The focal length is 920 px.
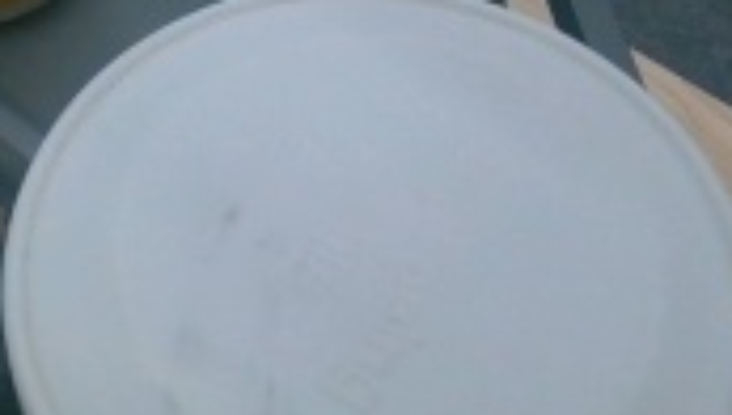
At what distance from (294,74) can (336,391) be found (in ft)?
0.09

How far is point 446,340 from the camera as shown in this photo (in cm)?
6.7

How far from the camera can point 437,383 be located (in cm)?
6.5

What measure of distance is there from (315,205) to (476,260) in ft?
0.04

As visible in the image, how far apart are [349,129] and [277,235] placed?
0.01 m

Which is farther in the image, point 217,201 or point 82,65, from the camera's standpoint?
point 82,65

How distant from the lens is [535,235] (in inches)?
2.88

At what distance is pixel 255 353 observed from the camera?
6.4 centimetres

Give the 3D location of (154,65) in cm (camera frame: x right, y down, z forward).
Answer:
(-1.8, -1.2, 7.7)

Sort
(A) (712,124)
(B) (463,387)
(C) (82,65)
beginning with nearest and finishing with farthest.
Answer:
1. (B) (463,387)
2. (C) (82,65)
3. (A) (712,124)

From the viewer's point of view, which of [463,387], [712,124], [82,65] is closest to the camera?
[463,387]

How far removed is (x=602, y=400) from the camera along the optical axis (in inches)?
2.62

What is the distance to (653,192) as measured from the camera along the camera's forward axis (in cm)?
7.7

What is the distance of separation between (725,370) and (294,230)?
1.29 inches

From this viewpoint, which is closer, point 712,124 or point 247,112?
point 247,112

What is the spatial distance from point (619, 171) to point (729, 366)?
1.8 cm

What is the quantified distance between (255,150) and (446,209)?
0.02 metres

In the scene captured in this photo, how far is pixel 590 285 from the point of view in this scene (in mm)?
71

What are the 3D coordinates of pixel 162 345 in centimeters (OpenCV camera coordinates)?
(-1.4, 1.0, 6.4)

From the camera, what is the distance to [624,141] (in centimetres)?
8.0

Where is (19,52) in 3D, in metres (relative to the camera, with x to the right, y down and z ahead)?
(-0.107, -0.048, 0.274)

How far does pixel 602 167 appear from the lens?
78mm
